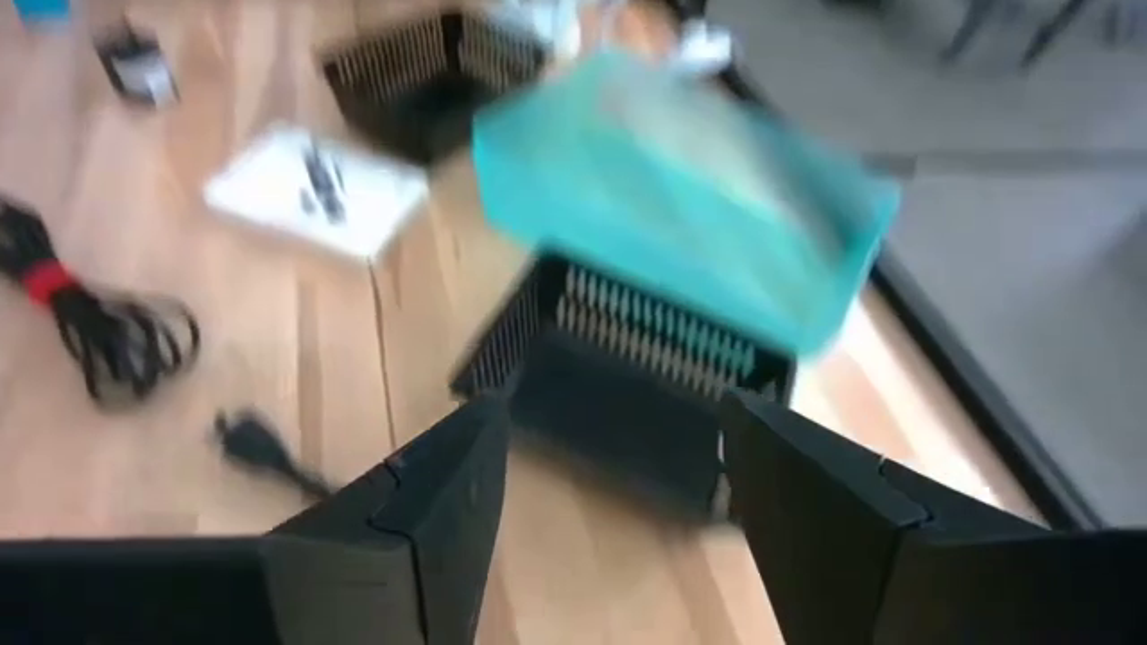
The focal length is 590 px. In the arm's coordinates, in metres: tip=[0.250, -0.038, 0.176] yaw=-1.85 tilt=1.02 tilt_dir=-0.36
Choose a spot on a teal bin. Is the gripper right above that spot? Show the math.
Teal bin: pixel (642, 176)
Spot straight below the gripper: (537, 623)
Error right in the image ≈ 0.074 m
Error up in the image ≈ 0.337 m
Image right, in the arm's axes = (cos(yaw), sin(yaw)) = (cos(-1.85), sin(-1.85)) = (-0.276, -0.961)
Image up, in the arm's axes = (-sin(yaw), cos(yaw)) = (0.961, -0.276)
Move = error right × image right + error up × image up = 0.074 × (-0.276, -0.961) + 0.337 × (0.961, -0.276) = (0.303, -0.164) m
Goal = tip + move = (0.250, -0.038) + (0.303, -0.164) = (0.553, -0.202) m
Length of the move = √(0.303² + (-0.164)²) = 0.345 m
Lined up (within 0.02 m)? 0.345 ≥ 0.02, so no
